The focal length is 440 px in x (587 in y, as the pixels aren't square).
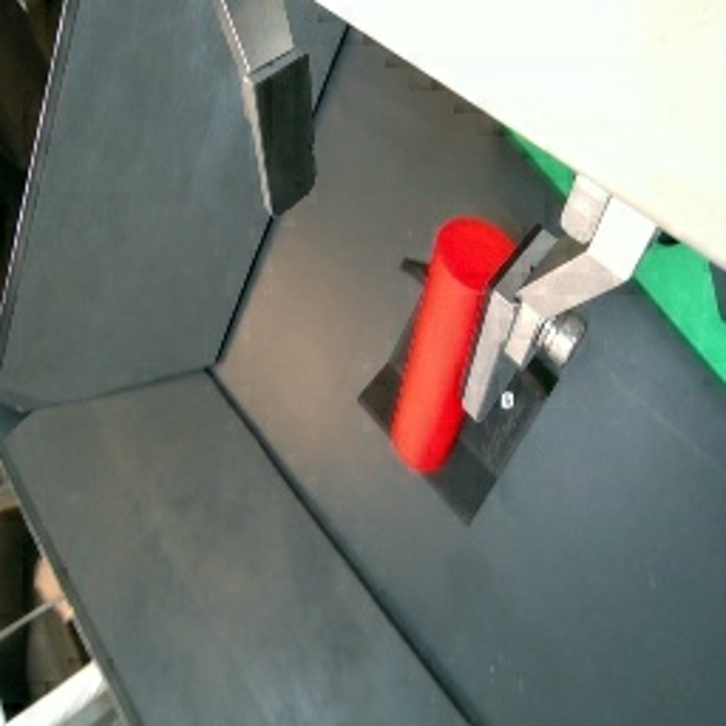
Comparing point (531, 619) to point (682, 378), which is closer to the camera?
point (682, 378)

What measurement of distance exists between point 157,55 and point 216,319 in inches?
7.71

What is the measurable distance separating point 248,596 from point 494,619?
0.741 feet

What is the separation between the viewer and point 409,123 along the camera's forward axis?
15.13 inches

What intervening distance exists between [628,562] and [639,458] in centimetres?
6.0

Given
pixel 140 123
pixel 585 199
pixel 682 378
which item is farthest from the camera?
pixel 140 123

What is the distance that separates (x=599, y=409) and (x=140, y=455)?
442 millimetres

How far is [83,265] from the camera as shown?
44.6 cm

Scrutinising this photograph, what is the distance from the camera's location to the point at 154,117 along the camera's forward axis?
40.5 centimetres

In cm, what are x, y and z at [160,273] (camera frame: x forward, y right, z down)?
(45.9, -20.3, -7.0)

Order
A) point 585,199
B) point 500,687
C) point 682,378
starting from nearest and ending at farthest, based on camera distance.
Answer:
point 585,199, point 682,378, point 500,687

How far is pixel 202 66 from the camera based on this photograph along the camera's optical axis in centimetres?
39.4

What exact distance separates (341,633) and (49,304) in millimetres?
388

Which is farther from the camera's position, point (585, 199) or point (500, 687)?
point (500, 687)

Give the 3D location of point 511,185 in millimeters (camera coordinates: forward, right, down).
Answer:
(348, 124, -105)

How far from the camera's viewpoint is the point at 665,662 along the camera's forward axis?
1.044ft

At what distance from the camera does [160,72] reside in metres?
0.392

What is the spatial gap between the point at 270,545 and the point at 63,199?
1.054 feet

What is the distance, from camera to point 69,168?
1.348ft

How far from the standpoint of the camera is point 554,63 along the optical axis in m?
0.076

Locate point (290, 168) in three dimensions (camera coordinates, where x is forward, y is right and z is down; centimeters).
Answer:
(15.7, -2.3, -5.2)

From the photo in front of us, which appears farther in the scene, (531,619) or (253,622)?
(253,622)

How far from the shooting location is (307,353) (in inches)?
17.74
